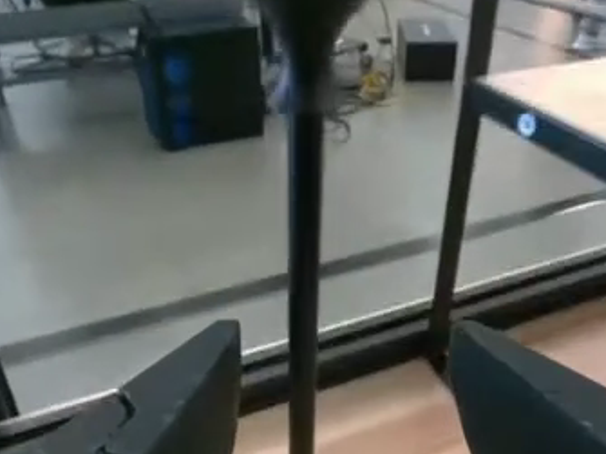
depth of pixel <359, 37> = 3.57 m.
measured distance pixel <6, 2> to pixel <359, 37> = 1.93 m.
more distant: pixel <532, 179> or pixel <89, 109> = Pixel <89, 109>.
